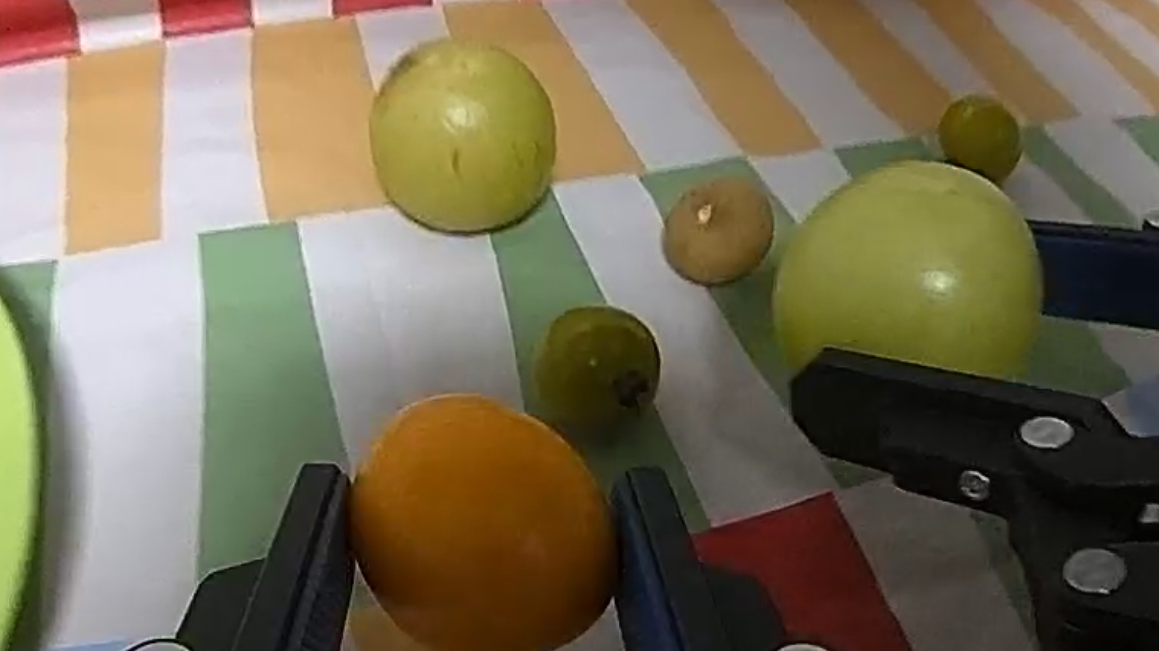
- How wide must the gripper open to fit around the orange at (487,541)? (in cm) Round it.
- 3 cm
